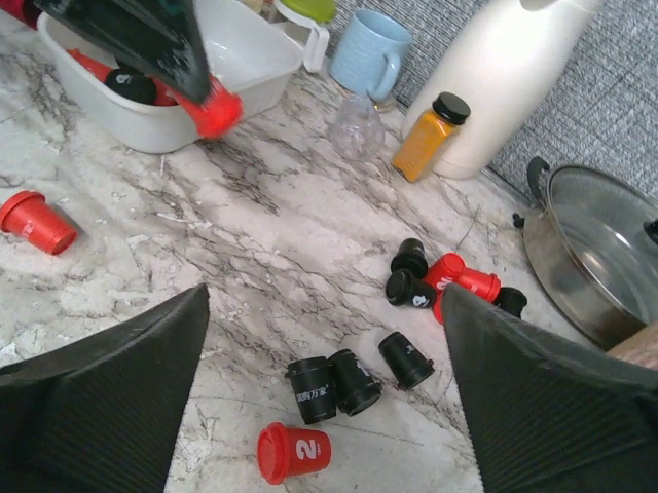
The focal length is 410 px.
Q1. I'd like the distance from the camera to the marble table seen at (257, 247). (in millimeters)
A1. 374 millimeters

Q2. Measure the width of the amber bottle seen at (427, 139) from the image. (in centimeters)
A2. 4.3 centimeters

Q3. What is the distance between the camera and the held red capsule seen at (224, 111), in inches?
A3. 9.8 inches

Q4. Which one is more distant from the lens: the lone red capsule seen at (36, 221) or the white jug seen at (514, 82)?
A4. the white jug

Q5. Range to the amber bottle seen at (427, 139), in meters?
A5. 0.472 meters

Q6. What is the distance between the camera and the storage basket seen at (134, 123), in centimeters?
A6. 34.5 centimeters

